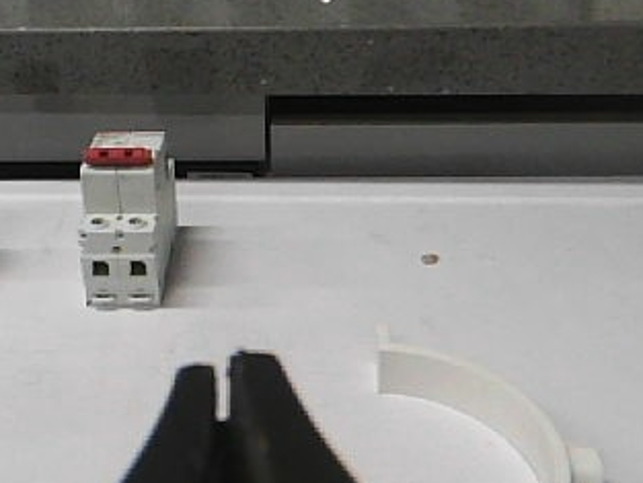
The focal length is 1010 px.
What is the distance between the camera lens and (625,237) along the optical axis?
0.54 metres

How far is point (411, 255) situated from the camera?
52.0cm

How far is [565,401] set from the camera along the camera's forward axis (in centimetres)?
42.5

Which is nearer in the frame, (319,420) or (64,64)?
(319,420)

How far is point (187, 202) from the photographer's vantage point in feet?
1.86

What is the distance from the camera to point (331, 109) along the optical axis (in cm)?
58.8

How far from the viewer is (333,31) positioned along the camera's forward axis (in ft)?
1.75

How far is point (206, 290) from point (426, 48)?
0.572 feet

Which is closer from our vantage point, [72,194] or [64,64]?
[64,64]

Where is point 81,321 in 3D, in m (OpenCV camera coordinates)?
(-0.111, 0.037, 0.465)

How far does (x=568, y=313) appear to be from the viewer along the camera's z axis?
1.569ft

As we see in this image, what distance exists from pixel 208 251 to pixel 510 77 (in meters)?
0.18

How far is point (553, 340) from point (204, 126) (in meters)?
0.23

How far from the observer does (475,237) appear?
1.759 ft

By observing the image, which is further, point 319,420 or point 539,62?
point 539,62

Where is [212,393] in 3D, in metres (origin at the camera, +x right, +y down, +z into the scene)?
(-0.011, 0.016, 0.105)

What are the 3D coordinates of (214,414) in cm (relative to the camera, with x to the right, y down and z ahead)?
(-1.0, 1.7, 10.0)

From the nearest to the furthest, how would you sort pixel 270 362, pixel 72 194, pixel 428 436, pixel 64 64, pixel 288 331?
pixel 270 362, pixel 428 436, pixel 288 331, pixel 64 64, pixel 72 194

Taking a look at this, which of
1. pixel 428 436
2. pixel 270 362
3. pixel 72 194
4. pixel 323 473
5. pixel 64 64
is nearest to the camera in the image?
pixel 323 473

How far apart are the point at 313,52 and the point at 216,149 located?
9.2 centimetres

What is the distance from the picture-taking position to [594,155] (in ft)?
1.94

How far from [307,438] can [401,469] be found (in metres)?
0.30

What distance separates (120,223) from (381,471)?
16.3 centimetres
